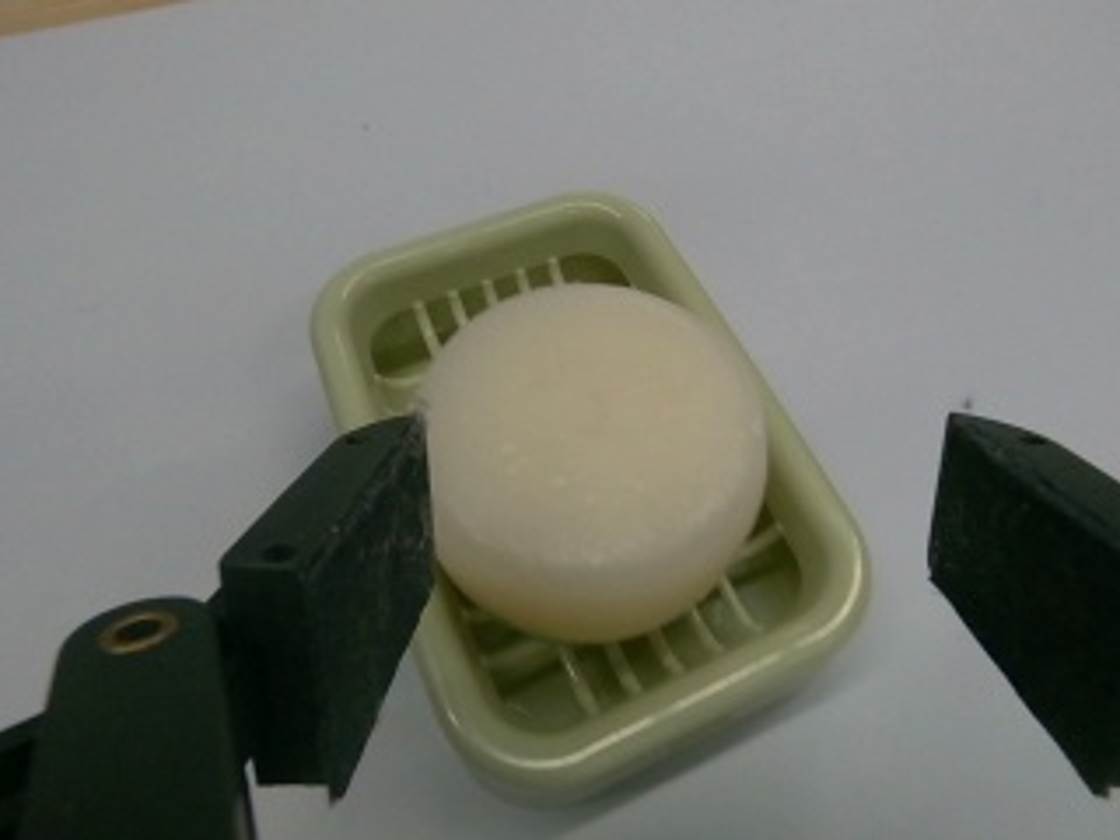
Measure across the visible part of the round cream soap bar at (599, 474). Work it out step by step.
True span ≈ 6.9 cm
Edge pixels: (578, 286), (619, 641)
Span in pixels = √((619 - 578)² + (641 - 286)²) = 357 px
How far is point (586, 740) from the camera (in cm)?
12.4
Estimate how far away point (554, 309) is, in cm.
15.0
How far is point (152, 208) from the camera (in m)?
0.23
